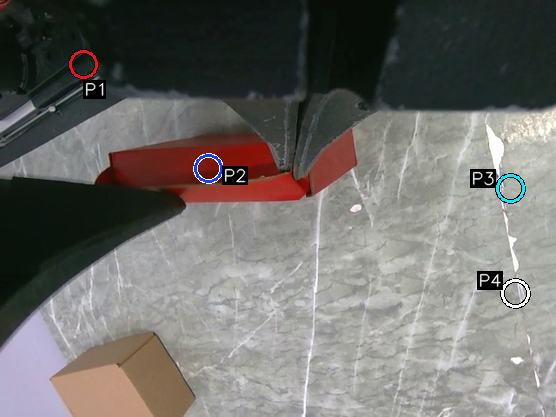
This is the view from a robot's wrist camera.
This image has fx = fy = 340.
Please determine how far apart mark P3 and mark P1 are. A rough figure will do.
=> Straight-line distance, mark P3 to mark P1: 337 millimetres.
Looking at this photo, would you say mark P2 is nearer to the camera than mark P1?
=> Yes
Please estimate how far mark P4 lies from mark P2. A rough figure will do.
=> The Euclidean distance from mark P4 to mark P2 measures 197 millimetres.
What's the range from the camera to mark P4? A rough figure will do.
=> Mark P4 has a depth from the camera of 206 millimetres.
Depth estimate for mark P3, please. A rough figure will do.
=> From where the picture was taken, mark P3 is about 189 millimetres away.
